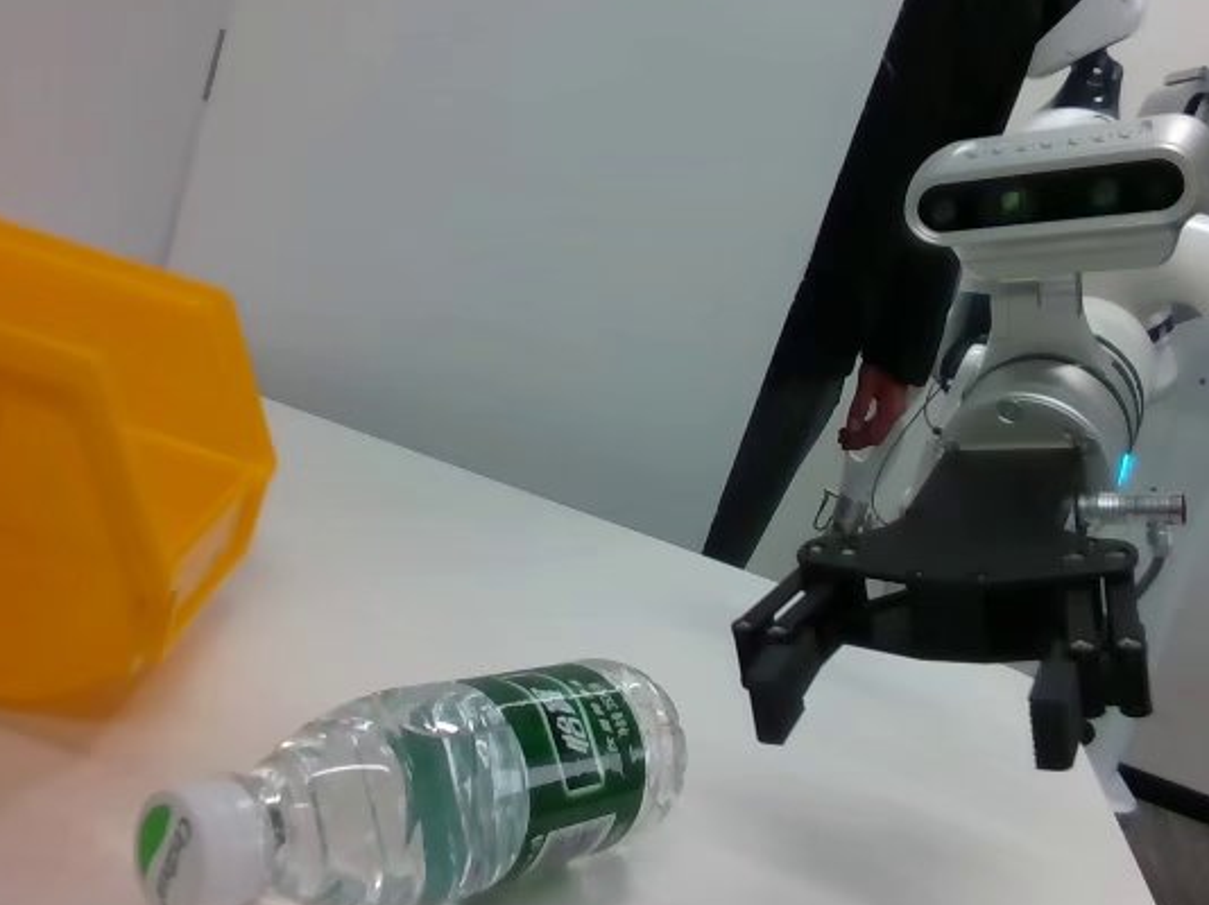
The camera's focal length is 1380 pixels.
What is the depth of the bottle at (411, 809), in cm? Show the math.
Actual span ≈ 5.8 cm
Edges: (385, 691), (433, 903)
Span in pixels = √((433 − 385)² + (903 − 691)²) = 217 px
Distance = focal length × actual span / span in pixels = 1380 × 5.8 / 217 = 36.9 cm
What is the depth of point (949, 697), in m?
0.71
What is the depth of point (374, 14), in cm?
83.4
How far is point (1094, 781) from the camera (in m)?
0.66
